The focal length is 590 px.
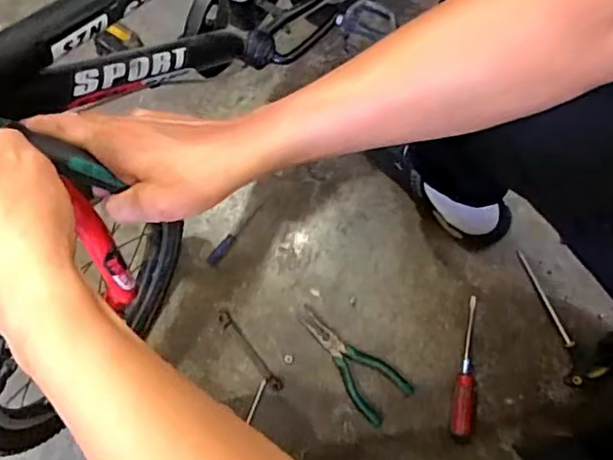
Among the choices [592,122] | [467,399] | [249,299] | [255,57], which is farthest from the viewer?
[249,299]

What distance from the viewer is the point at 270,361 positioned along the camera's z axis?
0.87 metres

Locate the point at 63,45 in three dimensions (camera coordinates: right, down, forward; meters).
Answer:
(-0.193, -0.146, 0.465)

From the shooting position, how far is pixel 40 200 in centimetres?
28.9

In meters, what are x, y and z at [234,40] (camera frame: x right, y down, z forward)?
(-0.088, -0.233, 0.717)

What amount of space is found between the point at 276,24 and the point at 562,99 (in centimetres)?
50.1

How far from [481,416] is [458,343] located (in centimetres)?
10.3

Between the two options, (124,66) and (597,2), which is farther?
(124,66)

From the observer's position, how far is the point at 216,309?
35.03 inches

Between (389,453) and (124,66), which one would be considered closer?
(124,66)

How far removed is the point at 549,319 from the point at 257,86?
0.59m

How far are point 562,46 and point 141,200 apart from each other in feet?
0.90

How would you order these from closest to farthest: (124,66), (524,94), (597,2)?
1. (597,2)
2. (524,94)
3. (124,66)

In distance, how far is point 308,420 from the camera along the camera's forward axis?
857 millimetres

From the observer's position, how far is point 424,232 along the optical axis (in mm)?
893

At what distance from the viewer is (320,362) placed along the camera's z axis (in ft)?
2.79

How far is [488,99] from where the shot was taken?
36.2 centimetres

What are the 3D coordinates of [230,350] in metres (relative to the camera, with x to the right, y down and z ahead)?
(-0.115, 0.183, 0.888)

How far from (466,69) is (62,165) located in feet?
0.87

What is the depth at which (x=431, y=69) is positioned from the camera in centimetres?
35.6

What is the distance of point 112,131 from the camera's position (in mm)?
391

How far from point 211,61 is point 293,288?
362mm

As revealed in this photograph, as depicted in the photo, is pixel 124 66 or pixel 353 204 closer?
pixel 124 66
